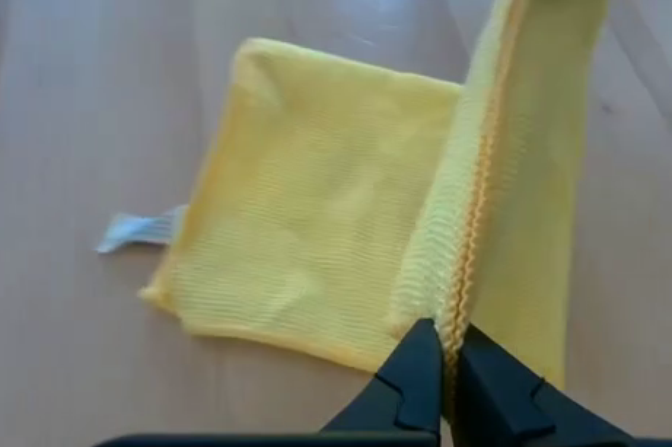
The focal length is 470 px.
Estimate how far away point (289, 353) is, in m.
0.184
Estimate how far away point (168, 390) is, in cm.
17.4
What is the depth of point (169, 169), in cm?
21.4
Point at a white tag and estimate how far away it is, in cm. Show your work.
Position in the image: (131, 232)
Edges: (103, 235), (178, 224)
Apparent size = sqrt((178 - 103)^2 + (235 - 224)^2) = 76 px
Actual size: about 3.1 cm
Depth = focal length * actual size / apparent size = 470 * 3.1 / 76 = 19.2 cm
